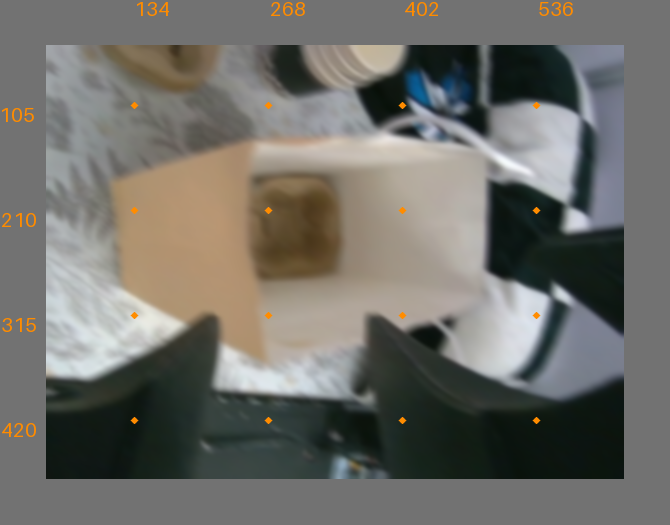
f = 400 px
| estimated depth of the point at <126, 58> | 0.319 metres. |
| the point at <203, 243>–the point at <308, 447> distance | 0.453 metres. |
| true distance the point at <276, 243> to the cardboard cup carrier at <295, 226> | 0.028 metres. |
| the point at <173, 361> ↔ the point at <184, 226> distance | 0.170 metres. |
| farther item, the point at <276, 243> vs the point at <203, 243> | The point at <276, 243>. |
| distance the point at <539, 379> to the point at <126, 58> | 0.853 metres. |
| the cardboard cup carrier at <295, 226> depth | 0.435 metres. |
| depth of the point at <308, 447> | 0.578 metres. |
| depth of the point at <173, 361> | 0.092 metres. |
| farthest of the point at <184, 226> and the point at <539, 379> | The point at <539, 379>. |
